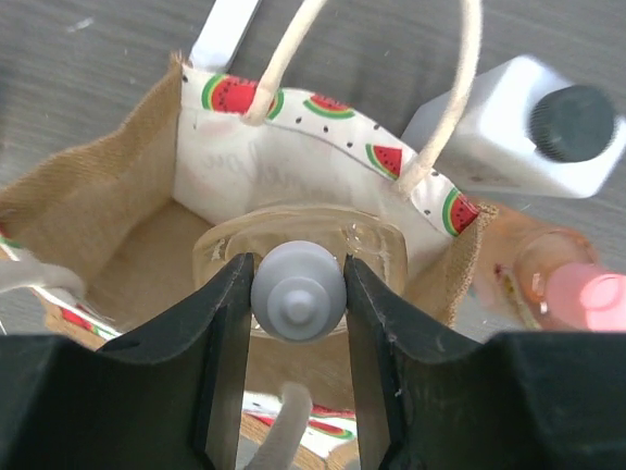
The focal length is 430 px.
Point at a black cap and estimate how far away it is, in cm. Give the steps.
Position in the image: (573, 121)
Endpoints: (562, 90), (584, 160)
Apparent span = sqrt((584 - 562)^2 + (160 - 90)^2) = 73 px
Physical span ≈ 3.4 cm
Depth = focal length * physical span / apparent span = 430 * 3.4 / 73 = 20.0 cm
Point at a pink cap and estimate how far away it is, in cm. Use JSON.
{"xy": [587, 296], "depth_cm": 18.4}
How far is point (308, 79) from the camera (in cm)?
36.2
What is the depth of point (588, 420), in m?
0.030
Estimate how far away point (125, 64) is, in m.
0.354
